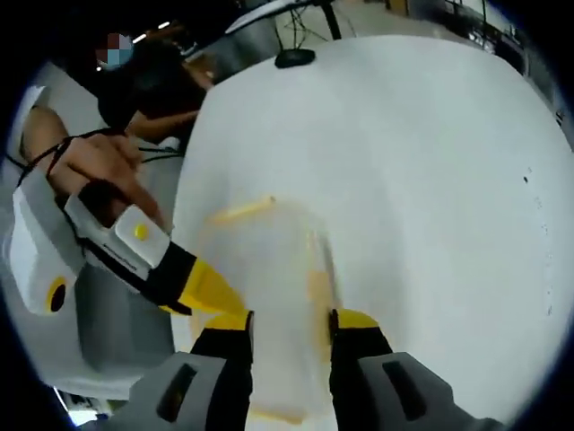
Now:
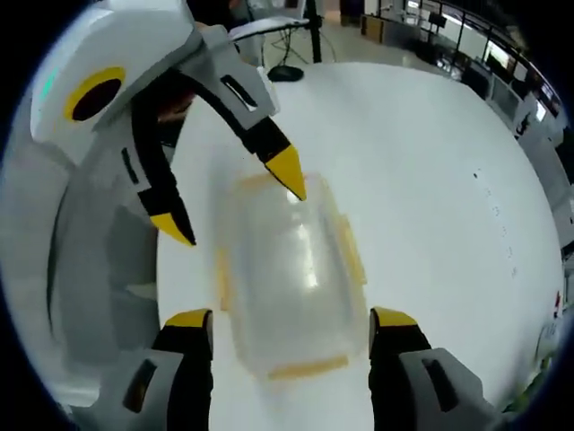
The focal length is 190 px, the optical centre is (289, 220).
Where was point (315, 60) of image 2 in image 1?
[334, 37]
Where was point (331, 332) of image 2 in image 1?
[315, 370]
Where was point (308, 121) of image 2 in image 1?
[316, 113]
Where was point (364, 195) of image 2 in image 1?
[377, 214]
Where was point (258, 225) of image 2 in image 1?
[252, 249]
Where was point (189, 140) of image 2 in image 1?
[196, 147]
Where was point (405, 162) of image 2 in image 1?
[438, 164]
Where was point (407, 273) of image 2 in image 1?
[417, 320]
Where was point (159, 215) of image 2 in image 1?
moved
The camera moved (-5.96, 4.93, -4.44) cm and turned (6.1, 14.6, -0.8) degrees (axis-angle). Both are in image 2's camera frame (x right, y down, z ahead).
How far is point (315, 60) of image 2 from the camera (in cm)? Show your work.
In image 1: (334, 37)
Lens distortion: too large to triangulate
Depth by eye: about 60.6 cm
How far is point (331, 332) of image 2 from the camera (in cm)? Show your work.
In image 1: (315, 370)
Lens distortion: too large to triangulate
Depth by eye: about 18.3 cm
